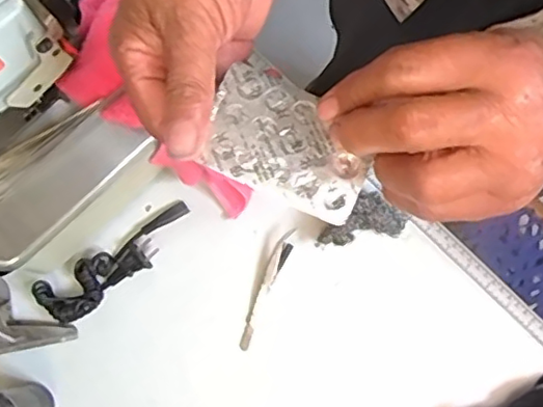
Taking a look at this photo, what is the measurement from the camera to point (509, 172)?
0.893ft

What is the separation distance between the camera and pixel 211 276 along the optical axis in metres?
0.59

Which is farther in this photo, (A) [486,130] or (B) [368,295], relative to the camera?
(B) [368,295]

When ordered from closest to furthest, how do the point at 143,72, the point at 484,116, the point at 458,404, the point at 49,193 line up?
1. the point at 484,116
2. the point at 143,72
3. the point at 49,193
4. the point at 458,404

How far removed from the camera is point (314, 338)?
1.924ft

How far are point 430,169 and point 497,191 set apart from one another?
0.118 ft

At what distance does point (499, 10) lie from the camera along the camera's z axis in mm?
414

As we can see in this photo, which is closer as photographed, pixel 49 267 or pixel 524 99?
pixel 524 99

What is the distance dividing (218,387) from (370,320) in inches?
6.02

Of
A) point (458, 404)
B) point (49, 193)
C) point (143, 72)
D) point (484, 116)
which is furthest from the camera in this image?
point (458, 404)

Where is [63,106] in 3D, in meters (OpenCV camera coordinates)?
(-0.167, -0.078, 0.510)

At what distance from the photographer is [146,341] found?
0.58 m

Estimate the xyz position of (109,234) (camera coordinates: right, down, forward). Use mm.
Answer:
(-152, 29, 594)

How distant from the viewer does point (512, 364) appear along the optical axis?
1.872 ft

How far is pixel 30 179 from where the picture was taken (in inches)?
19.64

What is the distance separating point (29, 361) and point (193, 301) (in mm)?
155

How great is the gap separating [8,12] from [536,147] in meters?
0.31

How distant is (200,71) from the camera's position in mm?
302

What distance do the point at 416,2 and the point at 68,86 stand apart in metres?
0.28

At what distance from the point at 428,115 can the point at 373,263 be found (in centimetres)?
35.3

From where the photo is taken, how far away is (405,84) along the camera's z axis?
0.885 ft

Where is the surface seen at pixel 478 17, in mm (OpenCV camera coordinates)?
(142, -128, 430)

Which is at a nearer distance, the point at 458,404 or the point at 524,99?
the point at 524,99
